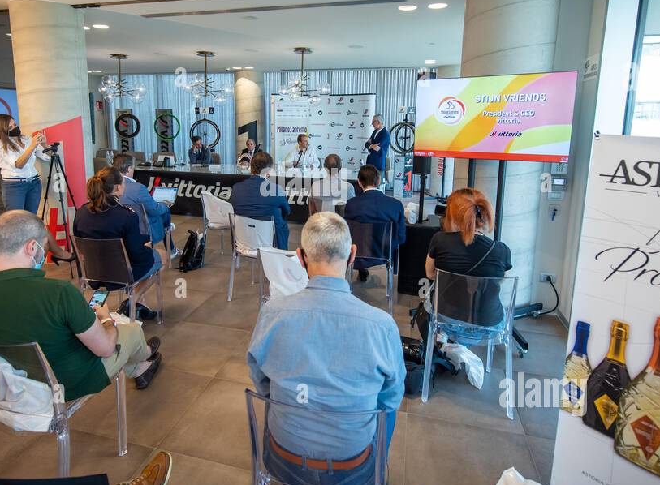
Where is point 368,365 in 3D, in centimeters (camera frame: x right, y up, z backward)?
(11, -39, -140)

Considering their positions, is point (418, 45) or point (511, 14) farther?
point (418, 45)

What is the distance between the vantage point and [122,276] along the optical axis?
3064 mm

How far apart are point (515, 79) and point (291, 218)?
4602 mm

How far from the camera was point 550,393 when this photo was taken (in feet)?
9.50

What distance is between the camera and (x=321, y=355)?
54.5 inches

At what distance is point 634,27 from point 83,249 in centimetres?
431

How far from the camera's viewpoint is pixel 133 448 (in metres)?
2.14

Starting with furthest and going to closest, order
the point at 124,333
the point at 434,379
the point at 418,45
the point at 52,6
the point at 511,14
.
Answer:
the point at 418,45 > the point at 52,6 > the point at 511,14 > the point at 434,379 > the point at 124,333

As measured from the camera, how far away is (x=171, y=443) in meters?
2.20

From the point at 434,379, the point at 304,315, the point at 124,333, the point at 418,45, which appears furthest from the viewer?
the point at 418,45

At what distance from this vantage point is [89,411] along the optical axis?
243cm

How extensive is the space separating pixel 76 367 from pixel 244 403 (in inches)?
44.0

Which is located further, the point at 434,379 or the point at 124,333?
the point at 434,379

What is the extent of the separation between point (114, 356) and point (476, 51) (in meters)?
3.55

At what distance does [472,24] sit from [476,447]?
10.8 feet

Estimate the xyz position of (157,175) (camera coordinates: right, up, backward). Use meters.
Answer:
(-3.20, 1.24, -7.66)

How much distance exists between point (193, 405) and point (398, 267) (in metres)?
2.38

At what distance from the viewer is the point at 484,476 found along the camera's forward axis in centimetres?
212

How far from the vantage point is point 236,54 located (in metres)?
8.90

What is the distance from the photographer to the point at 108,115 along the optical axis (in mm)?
13578

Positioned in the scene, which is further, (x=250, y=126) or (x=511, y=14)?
(x=250, y=126)

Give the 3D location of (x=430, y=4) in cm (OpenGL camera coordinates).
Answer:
(116, 279, -499)
